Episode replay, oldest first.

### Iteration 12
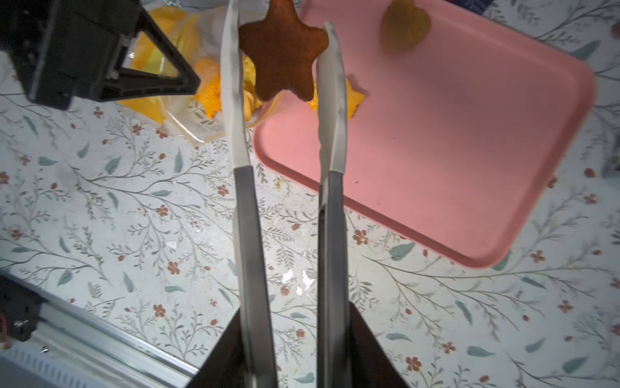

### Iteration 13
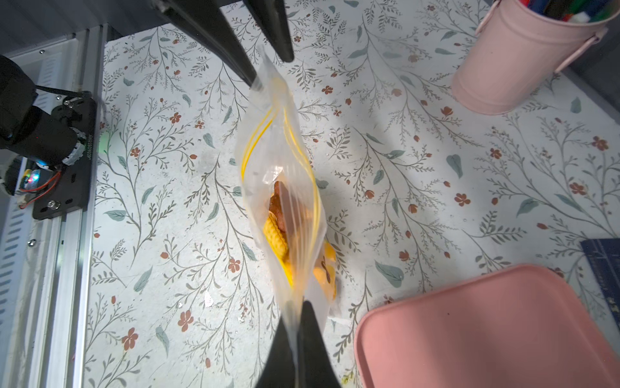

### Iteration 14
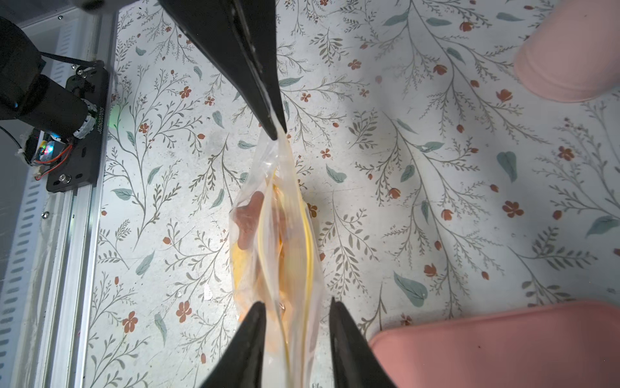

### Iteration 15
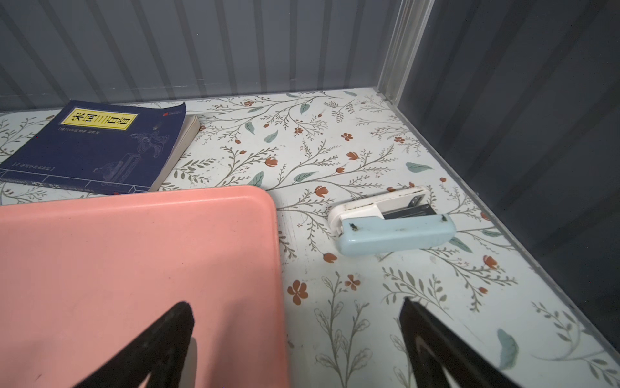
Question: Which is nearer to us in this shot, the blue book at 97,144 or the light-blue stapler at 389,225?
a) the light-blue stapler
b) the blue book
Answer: a

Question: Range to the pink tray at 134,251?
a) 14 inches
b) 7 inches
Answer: b

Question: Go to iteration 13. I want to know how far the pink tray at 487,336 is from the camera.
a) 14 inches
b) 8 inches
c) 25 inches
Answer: b

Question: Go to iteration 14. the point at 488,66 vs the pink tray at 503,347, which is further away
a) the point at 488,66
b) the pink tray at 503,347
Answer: a

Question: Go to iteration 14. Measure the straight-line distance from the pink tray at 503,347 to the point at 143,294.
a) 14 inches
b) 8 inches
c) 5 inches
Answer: a

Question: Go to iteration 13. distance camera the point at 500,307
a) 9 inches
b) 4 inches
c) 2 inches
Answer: a

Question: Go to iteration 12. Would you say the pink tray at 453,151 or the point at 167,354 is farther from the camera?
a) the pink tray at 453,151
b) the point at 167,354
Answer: b

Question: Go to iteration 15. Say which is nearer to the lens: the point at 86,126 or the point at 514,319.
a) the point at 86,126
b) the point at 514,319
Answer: b

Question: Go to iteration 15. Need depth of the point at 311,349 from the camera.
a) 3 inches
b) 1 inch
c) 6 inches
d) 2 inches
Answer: c

